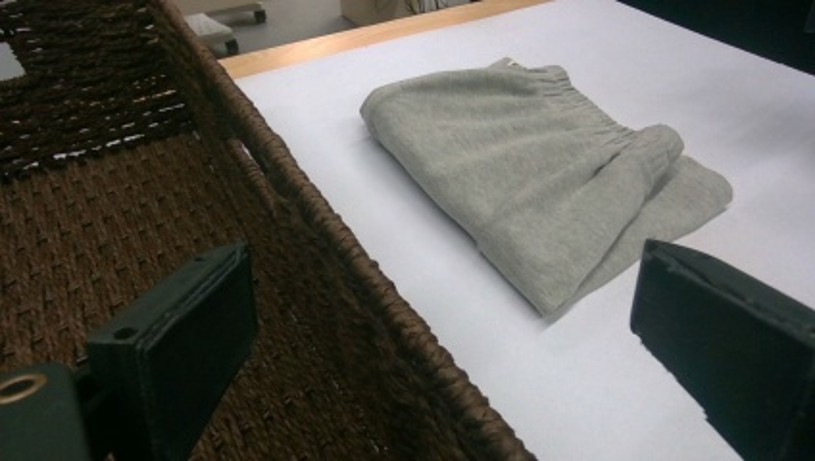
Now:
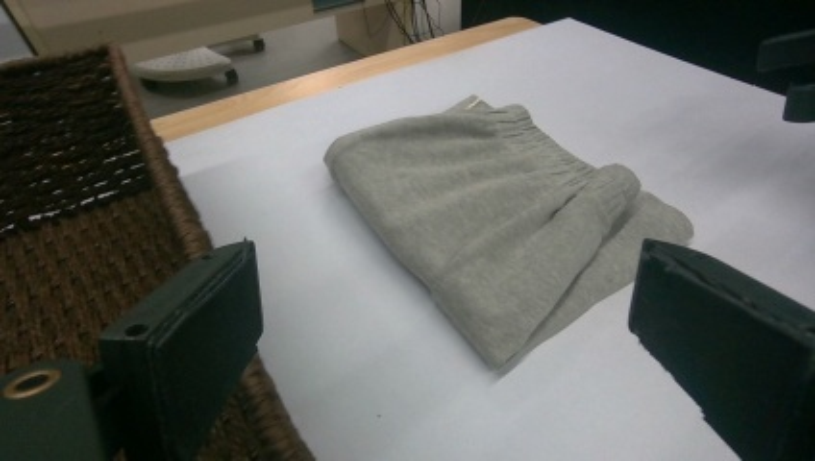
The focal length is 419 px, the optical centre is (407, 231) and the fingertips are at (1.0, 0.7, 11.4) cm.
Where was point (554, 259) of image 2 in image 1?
[602, 212]
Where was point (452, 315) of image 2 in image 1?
[499, 264]
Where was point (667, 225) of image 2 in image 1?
[708, 188]
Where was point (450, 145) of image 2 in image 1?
[490, 100]
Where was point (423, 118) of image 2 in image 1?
[464, 71]
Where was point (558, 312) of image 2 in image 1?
[604, 264]
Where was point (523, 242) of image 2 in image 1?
[569, 196]
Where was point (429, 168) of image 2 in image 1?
[470, 121]
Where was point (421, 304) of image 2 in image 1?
[467, 253]
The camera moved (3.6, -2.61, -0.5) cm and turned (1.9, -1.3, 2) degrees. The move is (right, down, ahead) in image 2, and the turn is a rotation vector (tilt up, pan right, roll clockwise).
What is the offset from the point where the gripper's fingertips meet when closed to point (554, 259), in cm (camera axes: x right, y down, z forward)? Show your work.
Same point in image 1: (602, 212)
Lens distortion: small
Without the rotation = (602, 212) rotated by (-1.9, 1.3, -2) degrees = (613, 219)
Parallax in x = 613 - 554 = 59 px
Pixels from centre = 613 - 407 = 206 px
Depth = (focal length * move right - pixels from centre * move ahead) / parallax = (419 * 3.6 - 206 * (-0.5)) / 59 = (1508.4 - (-103)) / 59 = 1611.4 / 59 = 27.3 cm
Right of the camera = (x - centre x) * depth / focal length = (554 - 407) * 27.3 / 419 = 9.6 cm
Down from the camera = (y - centre y) * depth / focal length = (259 - 231) * 27.3 / 419 = 1.8 cm
Offset = (right, down, depth) - fingertips = (9.6, 1.8, 27.3) - (1.0, 0.7, 11.4) = (8.6, 1.1, 15.9) cm
Between the fingers? no
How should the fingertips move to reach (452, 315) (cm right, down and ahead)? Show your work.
Same point in image 1: (499, 264)
Lens distortion: small
Without the rotation = (499, 264) rotated by (-1.9, 1.3, -2) degrees = (511, 275)
Parallax in x = 511 - 452 = 59 px
Pixels from centre = 511 - 407 = 104 px
Depth = (focal length * move right - pixels from centre * move ahead) / parallax = (419 * 3.6 - 104 * (-0.5)) / 59 = (1508.4 - (-52)) / 59 = 1560.4 / 59 = 26.4 cm
Right of the camera = (x - centre x) * depth / focal length = (452 - 407) * 26.4 / 419 = 2.8 cm
Down from the camera = (y - centre y) * depth / focal length = (315 - 231) * 26.4 / 419 = 5.3 cm
Offset = (right, down, depth) - fingertips = (2.8, 5.3, 26.4) - (1.0, 0.7, 11.4) = (1.8, 4.6, 15.0) cm
Between the fingers? no
